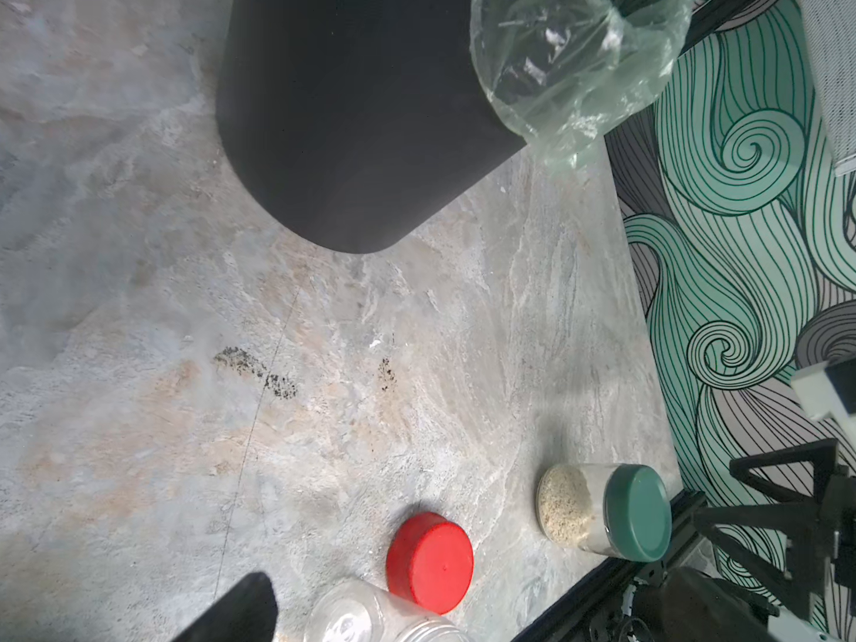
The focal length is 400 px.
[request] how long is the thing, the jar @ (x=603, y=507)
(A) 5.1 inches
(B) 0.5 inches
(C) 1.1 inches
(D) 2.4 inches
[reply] A
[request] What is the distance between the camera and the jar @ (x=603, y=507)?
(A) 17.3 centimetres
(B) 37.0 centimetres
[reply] B
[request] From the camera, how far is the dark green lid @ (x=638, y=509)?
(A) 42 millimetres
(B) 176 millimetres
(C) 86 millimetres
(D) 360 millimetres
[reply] D
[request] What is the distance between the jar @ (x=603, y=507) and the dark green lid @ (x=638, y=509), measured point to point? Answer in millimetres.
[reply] 31 millimetres
